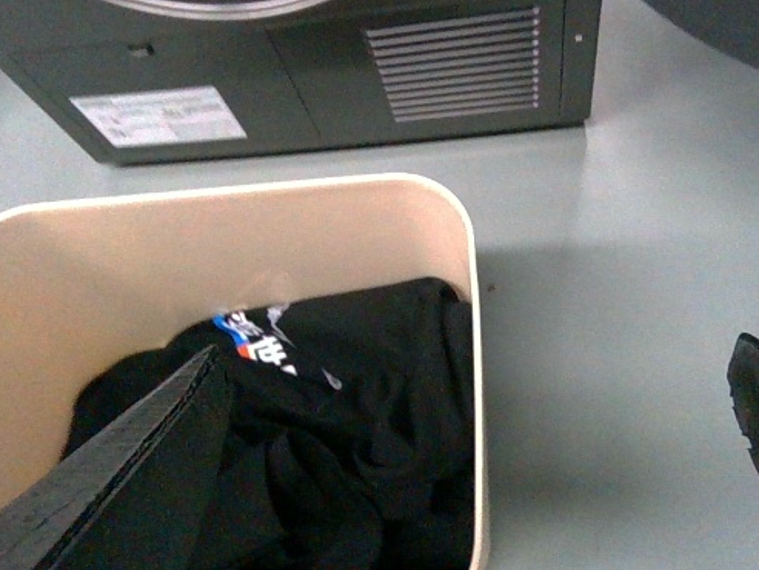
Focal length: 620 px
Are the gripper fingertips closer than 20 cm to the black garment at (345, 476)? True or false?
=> false
